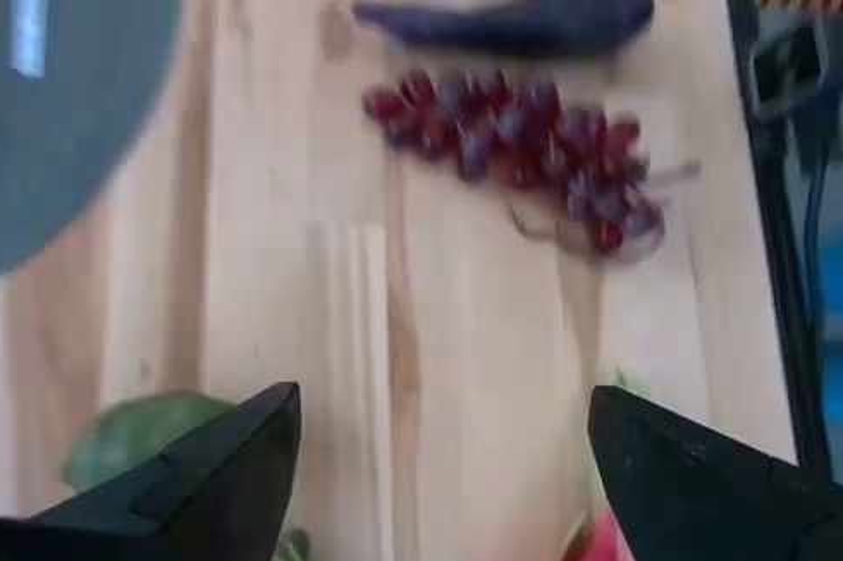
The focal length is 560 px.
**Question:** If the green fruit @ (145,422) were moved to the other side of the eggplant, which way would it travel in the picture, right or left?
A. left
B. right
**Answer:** B

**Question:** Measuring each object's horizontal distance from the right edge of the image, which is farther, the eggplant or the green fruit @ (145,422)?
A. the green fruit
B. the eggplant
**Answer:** A

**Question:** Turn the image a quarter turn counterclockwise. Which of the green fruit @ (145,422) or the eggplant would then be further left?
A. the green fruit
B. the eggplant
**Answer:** B

